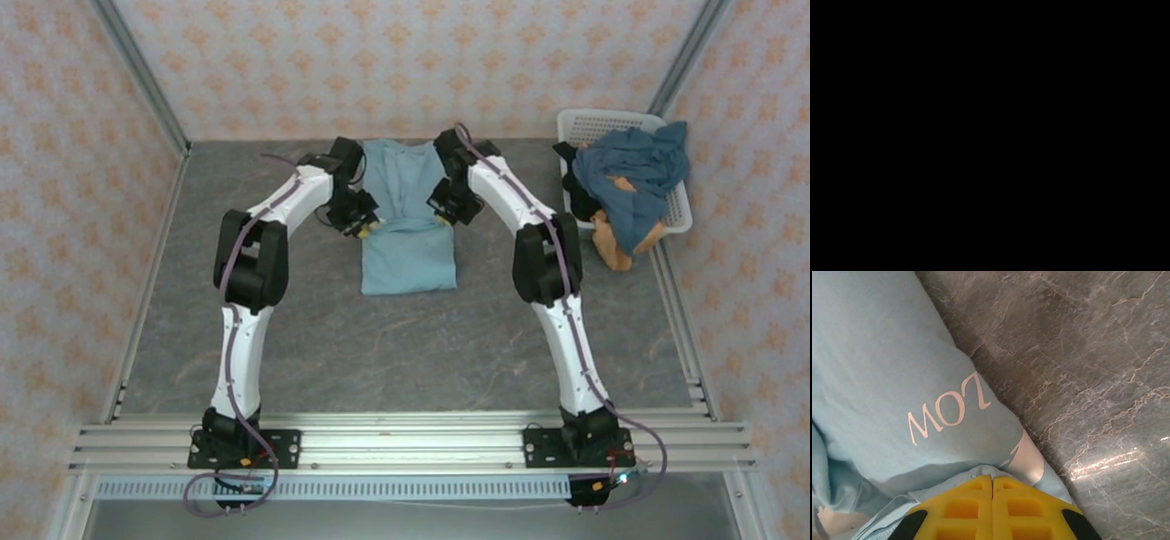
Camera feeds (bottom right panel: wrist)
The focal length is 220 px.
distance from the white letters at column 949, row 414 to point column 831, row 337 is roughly 0.065 metres
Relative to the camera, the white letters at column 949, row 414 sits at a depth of 0.094 metres.
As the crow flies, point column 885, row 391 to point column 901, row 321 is 0.032 metres.
